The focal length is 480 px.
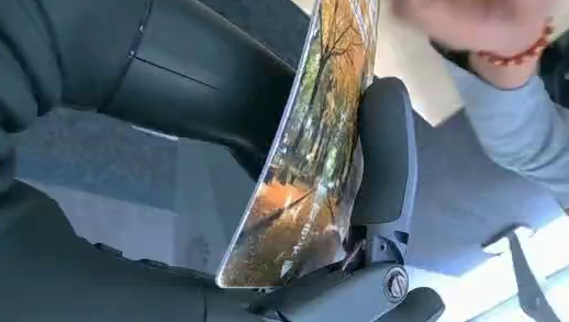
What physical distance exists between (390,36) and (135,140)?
120.6cm

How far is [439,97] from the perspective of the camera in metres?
0.489

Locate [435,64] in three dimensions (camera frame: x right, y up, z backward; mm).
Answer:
(146, 94, -449)

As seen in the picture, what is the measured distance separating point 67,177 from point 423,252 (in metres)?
2.266

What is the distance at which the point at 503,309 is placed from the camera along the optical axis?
4334 mm

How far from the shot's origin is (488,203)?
276.4cm

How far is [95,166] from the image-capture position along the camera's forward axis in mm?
1524

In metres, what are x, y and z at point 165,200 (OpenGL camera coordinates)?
(-0.420, -0.144, -1.764)

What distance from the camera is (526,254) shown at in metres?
3.186

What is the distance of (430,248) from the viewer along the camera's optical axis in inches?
120.00

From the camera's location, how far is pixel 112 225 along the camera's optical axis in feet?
5.846

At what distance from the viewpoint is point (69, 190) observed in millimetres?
1571

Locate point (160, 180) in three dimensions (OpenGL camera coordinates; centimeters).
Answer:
(-41.0, -6.9, -166.8)

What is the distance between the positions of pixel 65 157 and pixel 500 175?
2091mm

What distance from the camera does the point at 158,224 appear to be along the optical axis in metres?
1.864
